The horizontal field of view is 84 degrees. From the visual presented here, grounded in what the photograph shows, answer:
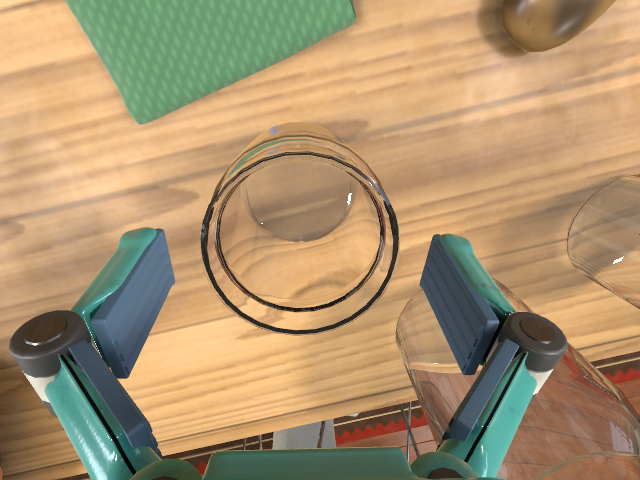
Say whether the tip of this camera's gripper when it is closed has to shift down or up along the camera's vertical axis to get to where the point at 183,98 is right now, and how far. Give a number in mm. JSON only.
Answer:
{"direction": "up", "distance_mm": 94}

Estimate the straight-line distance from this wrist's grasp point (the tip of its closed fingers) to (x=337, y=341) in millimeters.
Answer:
188

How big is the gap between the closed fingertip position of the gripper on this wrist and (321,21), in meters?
0.151

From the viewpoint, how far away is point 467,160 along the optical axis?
9.96 inches

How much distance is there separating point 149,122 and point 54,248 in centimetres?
11.9

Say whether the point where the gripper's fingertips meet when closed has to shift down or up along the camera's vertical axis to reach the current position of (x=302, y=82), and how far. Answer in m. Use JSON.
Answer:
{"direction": "up", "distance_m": 0.107}

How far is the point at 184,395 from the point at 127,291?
10.11 inches

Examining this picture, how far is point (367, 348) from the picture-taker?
309 millimetres

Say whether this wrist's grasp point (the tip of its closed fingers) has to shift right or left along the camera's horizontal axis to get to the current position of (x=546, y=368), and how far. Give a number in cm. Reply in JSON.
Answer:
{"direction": "right", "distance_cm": 6.5}

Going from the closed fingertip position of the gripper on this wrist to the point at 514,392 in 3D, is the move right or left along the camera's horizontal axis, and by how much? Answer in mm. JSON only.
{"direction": "right", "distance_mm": 54}

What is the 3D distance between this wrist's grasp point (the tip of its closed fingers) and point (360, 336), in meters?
0.189

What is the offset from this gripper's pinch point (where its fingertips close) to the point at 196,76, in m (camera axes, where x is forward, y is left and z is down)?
(0.079, 0.067, -0.105)

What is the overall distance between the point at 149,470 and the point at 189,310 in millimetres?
235

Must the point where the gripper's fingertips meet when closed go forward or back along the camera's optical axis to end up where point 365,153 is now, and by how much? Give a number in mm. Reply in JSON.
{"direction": "forward", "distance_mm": 111}

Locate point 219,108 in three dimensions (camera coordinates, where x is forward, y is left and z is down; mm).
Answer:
(230, 65, -85)

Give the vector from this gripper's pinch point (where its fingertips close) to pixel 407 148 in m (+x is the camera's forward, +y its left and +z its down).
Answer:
(0.111, -0.068, -0.070)

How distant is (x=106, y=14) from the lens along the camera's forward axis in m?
0.202

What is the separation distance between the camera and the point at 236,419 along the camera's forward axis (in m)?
0.330

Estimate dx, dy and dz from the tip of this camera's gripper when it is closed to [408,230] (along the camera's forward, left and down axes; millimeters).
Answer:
(134, -74, -14)

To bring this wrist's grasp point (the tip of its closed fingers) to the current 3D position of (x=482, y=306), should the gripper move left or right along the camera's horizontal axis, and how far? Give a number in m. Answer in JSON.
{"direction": "right", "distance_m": 0.053}
